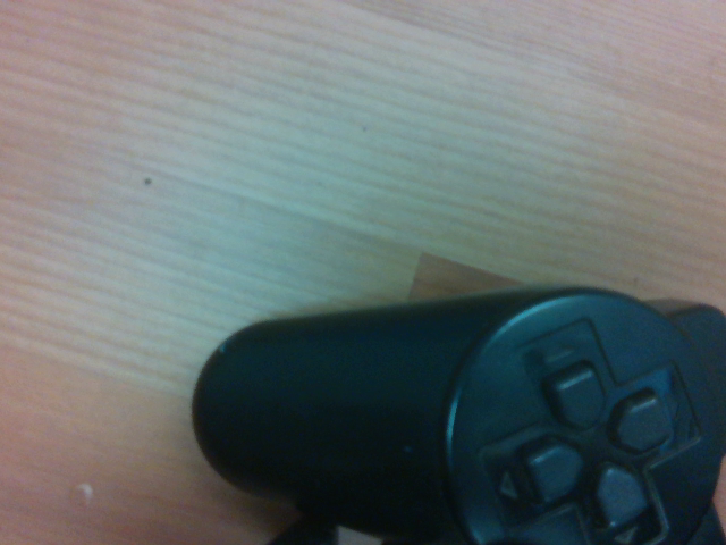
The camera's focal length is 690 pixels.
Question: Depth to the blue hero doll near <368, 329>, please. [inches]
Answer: Not in view.

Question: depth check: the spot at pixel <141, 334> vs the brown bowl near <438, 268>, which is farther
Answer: Can't see any brown bowl.

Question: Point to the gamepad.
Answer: <454, 432>

